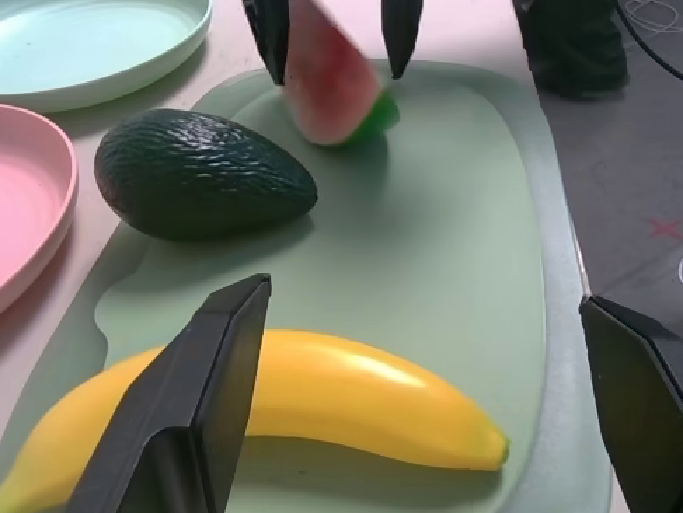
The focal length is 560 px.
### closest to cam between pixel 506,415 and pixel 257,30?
pixel 506,415

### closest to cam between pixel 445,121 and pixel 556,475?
pixel 556,475

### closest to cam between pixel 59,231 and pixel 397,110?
pixel 59,231

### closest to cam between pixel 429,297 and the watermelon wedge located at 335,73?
pixel 429,297

